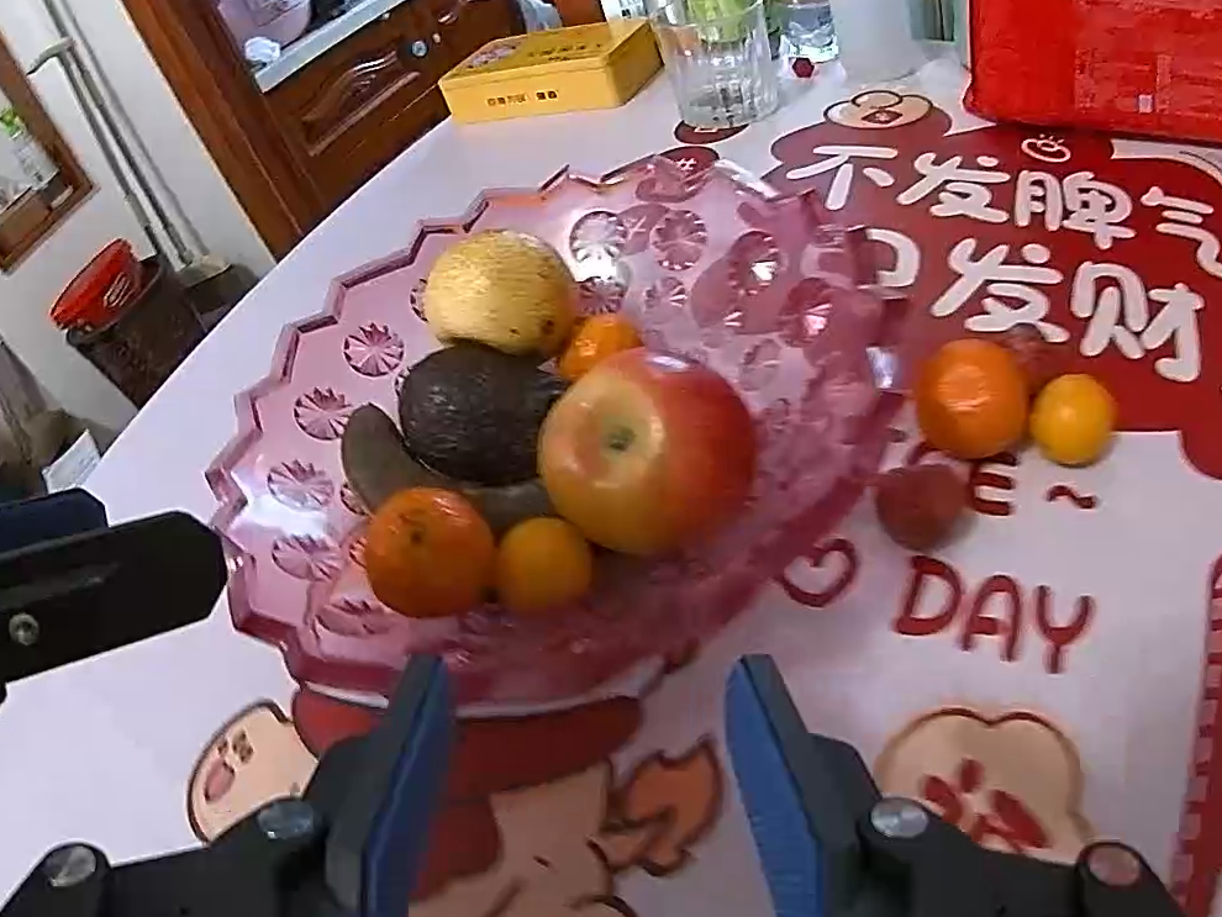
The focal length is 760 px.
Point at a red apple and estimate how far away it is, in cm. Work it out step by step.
Pixel: (651, 448)
Endpoints: (576, 527), (724, 380)
Size in the image = √((724 − 576)² + (527 − 380)²) = 209 px
Real size ≈ 6.6 cm
Distance = focal length × real size / size in the image = 760 × 6.6 / 209 = 24.0 cm
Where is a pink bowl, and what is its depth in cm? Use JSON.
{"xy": [733, 275], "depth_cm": 32.4}
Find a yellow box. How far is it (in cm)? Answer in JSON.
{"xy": [596, 64], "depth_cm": 55.3}
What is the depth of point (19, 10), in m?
0.943
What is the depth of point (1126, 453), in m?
0.250
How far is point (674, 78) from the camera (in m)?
0.491
